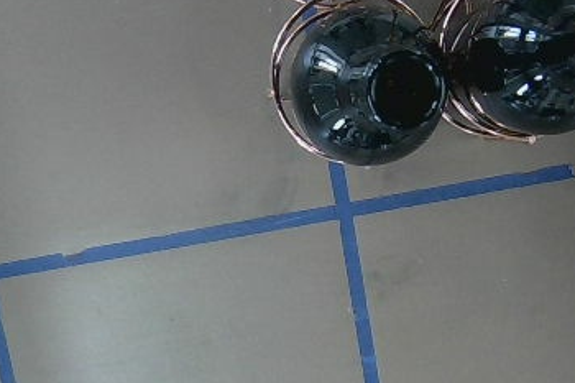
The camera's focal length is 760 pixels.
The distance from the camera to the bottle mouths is 24.8cm.
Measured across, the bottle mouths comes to 2.3cm.
